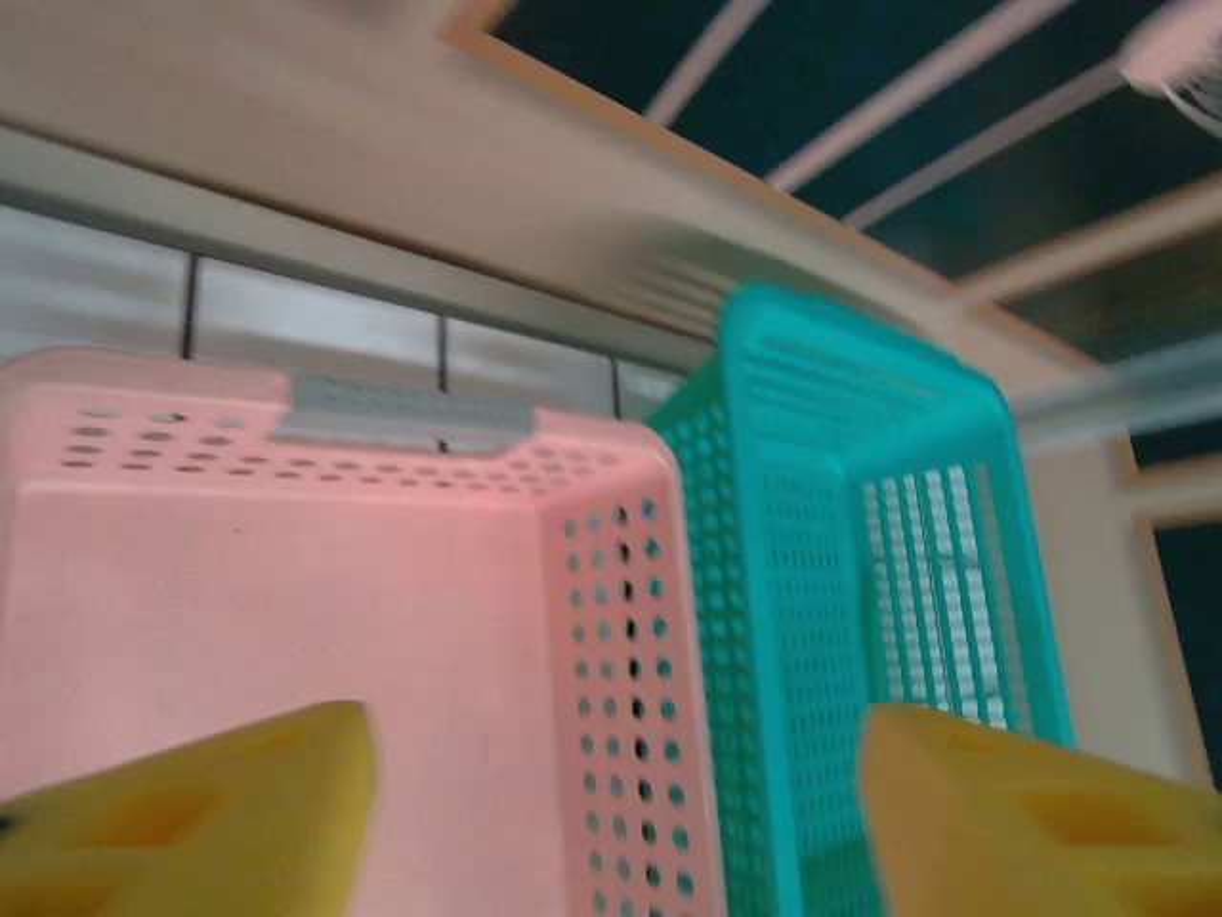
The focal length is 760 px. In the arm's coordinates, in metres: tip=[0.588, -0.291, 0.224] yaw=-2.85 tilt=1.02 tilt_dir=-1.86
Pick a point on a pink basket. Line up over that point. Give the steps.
Pink basket: at (239, 549)
Spot straight below the gripper: (193, 729)
Offset right in the image ≈ 0.005 m
Offset up in the image ≈ 0.058 m
Image right, in the arm's axes = (cos(yaw), sin(yaw)) = (cos(-2.85), sin(-2.85)) = (-0.958, -0.287)
Image up, in the arm's axes = (-sin(yaw), cos(yaw)) = (0.287, -0.958)
Move = offset right × image right + offset up × image up = 0.005 × (-0.958, -0.287) + 0.058 × (0.287, -0.958) = (0.012, -0.057) m
New position = tip + move = (0.588, -0.291) + (0.012, -0.057) = (0.600, -0.348) m
Length of the move = √(0.012² + (-0.057)²) = 0.058 m
Lined up to begin with (within 0.02 m)? 0.058 ≥ 0.02, so no
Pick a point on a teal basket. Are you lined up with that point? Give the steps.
Teal basket: at (867, 572)
Spot straight below the gripper: (193, 729)
Offset right in the image ≈ 0.377 m
Offset up in the image ≈ 0.095 m
Image right, in the arm's axes = (cos(yaw), sin(yaw)) = (cos(-2.85), sin(-2.85)) = (-0.958, -0.287)
Image up, in the arm's axes = (-sin(yaw), cos(yaw)) = (0.287, -0.958)
Move = offset right × image right + offset up × image up = 0.377 × (-0.958, -0.287) + 0.095 × (0.287, -0.958) = (-0.334, -0.199) m
New position = tip + move = (0.588, -0.291) + (-0.334, -0.199) = (0.254, -0.490) m
Length of the move = √((-0.334)² + (-0.199)²) = 0.389 m
Lined up (within 0.02 m)? 0.389 ≥ 0.02, so no
